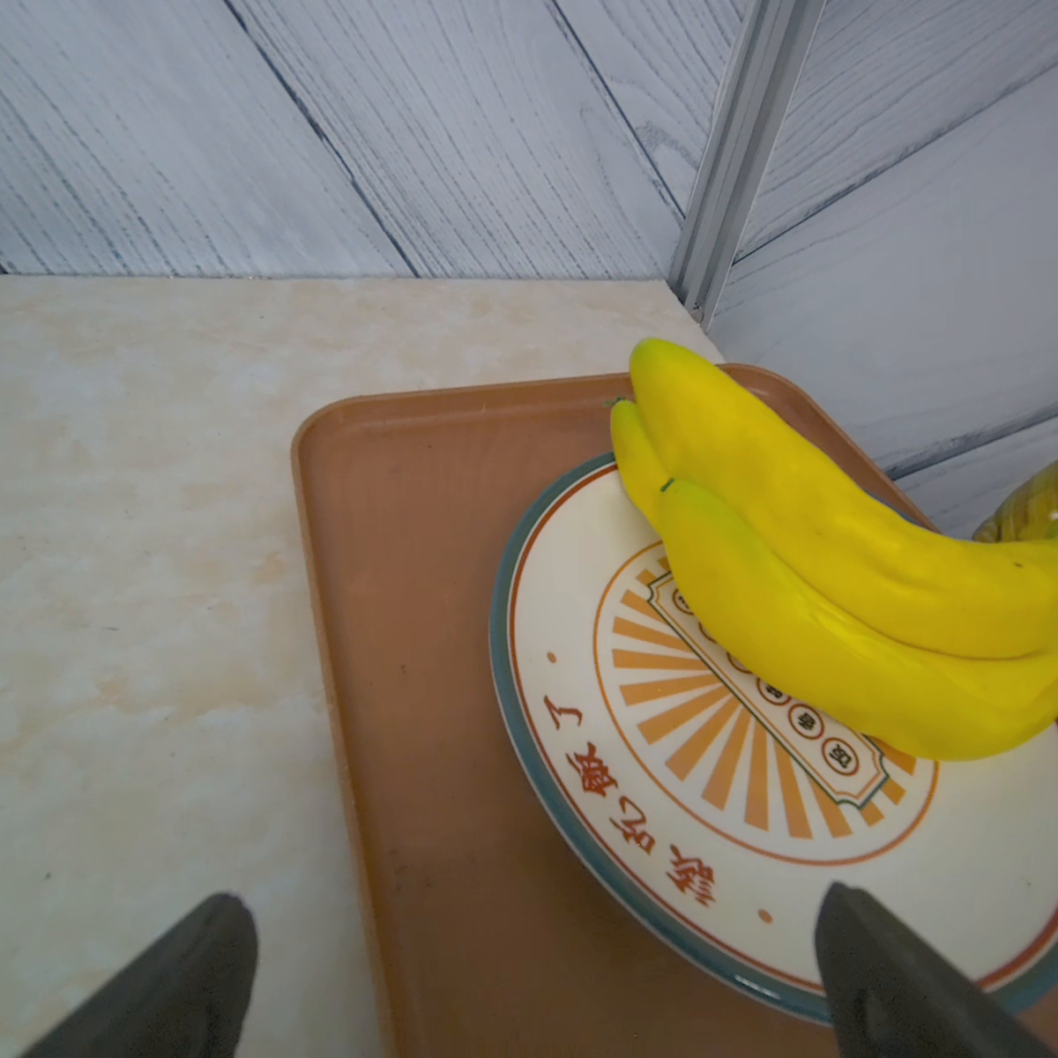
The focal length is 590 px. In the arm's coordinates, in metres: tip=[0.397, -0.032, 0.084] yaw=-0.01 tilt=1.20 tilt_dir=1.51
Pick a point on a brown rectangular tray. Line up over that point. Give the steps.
Brown rectangular tray: at (420, 733)
Spot straight below the gripper: (506, 969)
Offset right in the image ≈ -0.030 m
Offset up in the image ≈ 0.056 m
Image right, in the arm's axes = (cos(yaw), sin(yaw)) = (cos(-0.01), sin(-0.01)) = (1.000, -0.010)
Image up, in the arm's axes = (-sin(yaw), cos(yaw)) = (0.010, 1.000)
Move = offset right × image right + offset up × image up = -0.030 × (1.000, -0.010) + 0.056 × (0.010, 1.000) = (-0.029, 0.056) m
Target = tip + move = (0.397, -0.032) + (-0.029, 0.056) = (0.368, 0.024) m
Length of the move = √((-0.029)² + 0.056²) = 0.063 m
Lined up before the move (within 0.02 m)? 0.063 ≥ 0.02, so no
